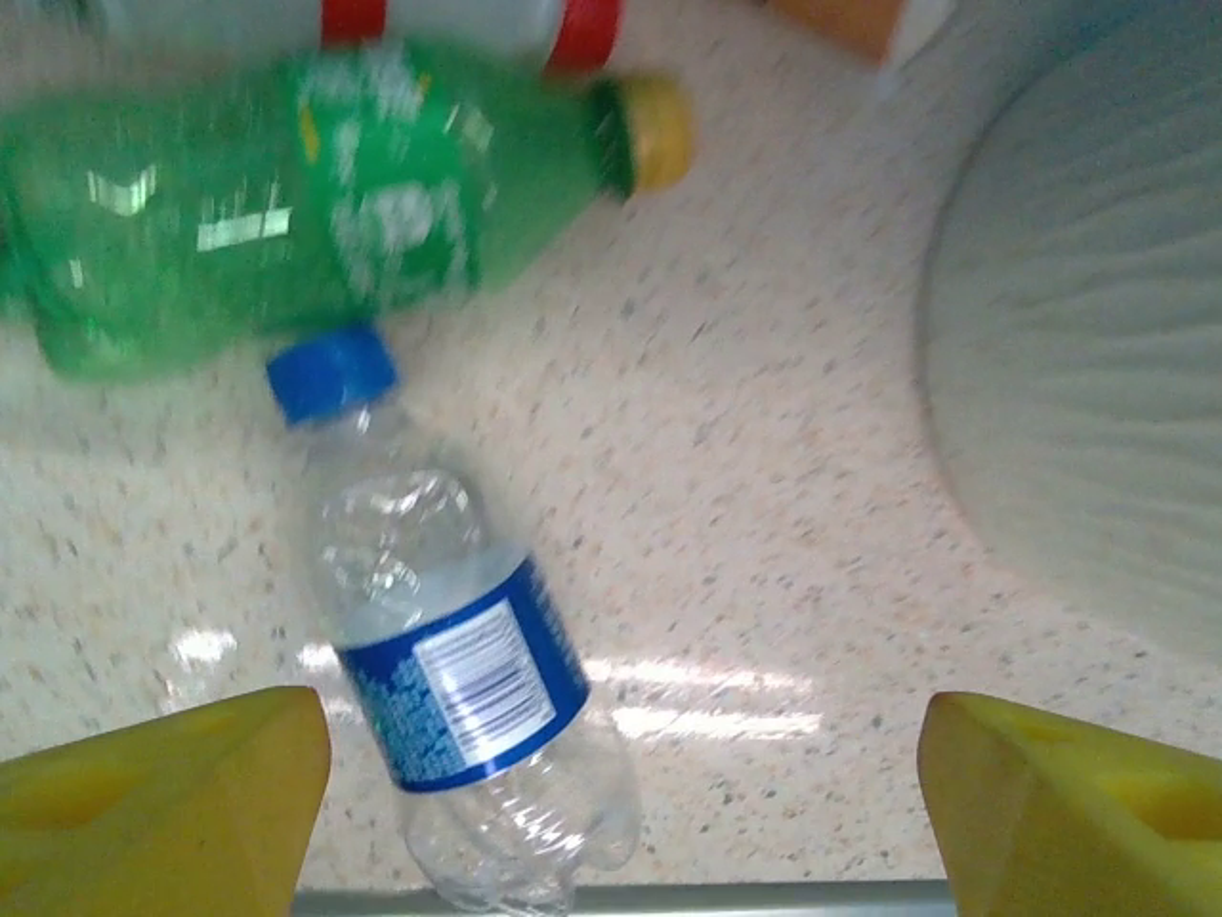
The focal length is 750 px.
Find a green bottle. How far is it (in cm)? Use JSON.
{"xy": [329, 190], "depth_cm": 15.0}
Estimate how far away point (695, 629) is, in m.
0.25
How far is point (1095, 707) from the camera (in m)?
0.30
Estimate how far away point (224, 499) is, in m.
0.21
